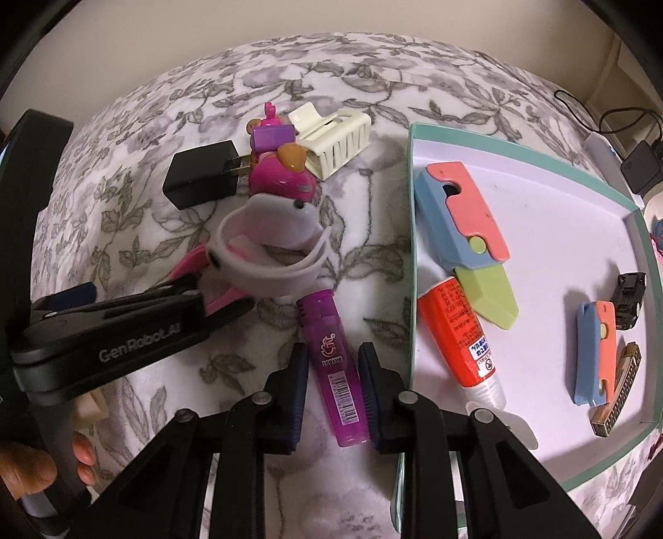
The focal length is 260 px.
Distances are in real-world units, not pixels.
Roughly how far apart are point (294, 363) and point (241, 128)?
8.26 inches

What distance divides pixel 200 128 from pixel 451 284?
0.269 meters

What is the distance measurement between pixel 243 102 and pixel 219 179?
137 mm

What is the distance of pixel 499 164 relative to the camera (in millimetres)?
144

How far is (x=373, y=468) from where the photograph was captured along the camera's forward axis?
106 millimetres

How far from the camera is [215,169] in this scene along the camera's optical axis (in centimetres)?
14.5

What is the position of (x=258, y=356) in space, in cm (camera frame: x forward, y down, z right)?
(13.1, 3.9, -3.9)

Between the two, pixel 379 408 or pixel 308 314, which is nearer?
pixel 379 408

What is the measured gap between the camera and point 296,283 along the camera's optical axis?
11.6 cm

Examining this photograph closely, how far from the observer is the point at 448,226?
0.394 ft

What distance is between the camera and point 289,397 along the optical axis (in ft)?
0.262

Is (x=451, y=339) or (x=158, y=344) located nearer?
(x=158, y=344)

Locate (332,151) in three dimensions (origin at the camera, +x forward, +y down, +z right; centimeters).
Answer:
(14.2, -8.3, 0.1)

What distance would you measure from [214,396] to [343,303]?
92 millimetres

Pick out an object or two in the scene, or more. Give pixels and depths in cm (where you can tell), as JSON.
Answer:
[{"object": "cream hair clip", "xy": [336, 137], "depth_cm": 13.8}, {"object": "teal-rimmed tray", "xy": [412, 207], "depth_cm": 11.6}, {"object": "orange glue tube", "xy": [460, 332], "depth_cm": 10.2}, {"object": "small black car", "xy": [630, 299]}, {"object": "purple lighter", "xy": [336, 365], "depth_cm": 11.7}, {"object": "harmonica", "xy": [618, 386]}]

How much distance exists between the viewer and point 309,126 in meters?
0.151

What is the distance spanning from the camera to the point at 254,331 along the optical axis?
0.444 feet

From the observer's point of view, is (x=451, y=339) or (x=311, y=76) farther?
(x=311, y=76)
